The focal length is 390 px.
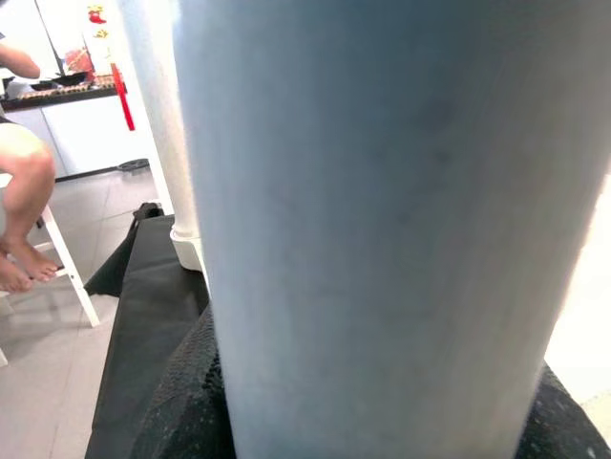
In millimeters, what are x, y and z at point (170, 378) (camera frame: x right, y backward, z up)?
(-24, -68, -27)

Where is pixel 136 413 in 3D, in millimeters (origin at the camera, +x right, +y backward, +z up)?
(-117, -264, -128)

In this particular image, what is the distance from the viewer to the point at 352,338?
0.172 feet

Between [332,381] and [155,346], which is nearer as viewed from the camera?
[332,381]

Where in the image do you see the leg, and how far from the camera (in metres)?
[382, 220], 0.046 metres

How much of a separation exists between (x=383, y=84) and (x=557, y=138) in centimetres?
2.0

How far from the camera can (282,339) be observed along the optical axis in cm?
5.6

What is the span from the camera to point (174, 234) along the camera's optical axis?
419 mm

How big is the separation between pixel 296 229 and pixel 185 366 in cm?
3.8

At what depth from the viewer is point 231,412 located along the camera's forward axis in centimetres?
6.6

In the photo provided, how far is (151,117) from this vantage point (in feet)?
1.171

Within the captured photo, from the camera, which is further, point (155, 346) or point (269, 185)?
point (155, 346)

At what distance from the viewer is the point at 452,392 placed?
2.20 inches

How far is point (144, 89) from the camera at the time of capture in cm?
34.6

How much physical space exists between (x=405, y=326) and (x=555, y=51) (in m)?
0.035

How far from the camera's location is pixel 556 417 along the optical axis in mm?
64

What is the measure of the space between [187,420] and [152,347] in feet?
0.950
